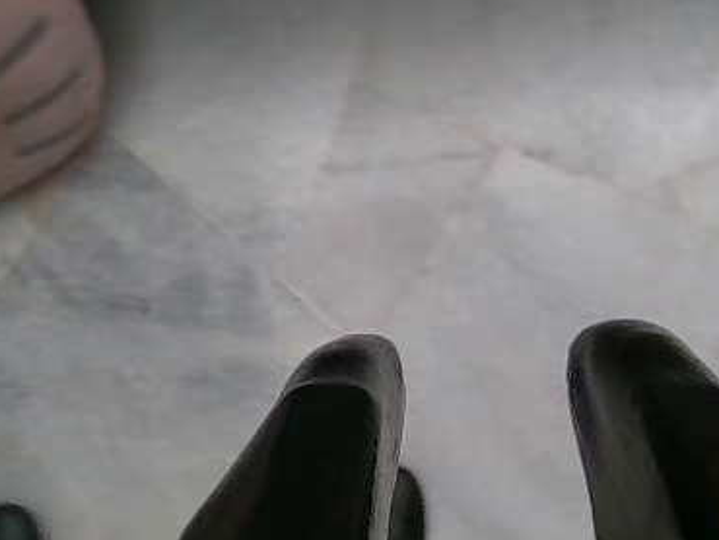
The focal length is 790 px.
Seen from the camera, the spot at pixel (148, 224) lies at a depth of 0.70 m.
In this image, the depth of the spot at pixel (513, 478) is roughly 0.63 m.
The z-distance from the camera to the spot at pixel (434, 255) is 0.67 m.
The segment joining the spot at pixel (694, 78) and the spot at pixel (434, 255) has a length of 0.27 m.
